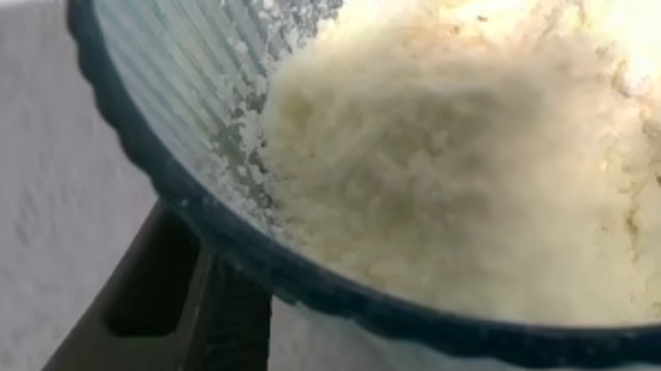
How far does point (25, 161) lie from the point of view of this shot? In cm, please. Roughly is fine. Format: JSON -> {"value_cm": 39}
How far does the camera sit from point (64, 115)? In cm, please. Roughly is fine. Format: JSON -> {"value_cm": 40}
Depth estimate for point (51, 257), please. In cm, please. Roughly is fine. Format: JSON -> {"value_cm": 36}
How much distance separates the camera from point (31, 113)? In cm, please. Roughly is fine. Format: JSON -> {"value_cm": 40}
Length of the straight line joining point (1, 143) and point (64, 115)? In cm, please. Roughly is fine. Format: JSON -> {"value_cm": 3}
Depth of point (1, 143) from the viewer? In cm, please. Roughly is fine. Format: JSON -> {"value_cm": 40}
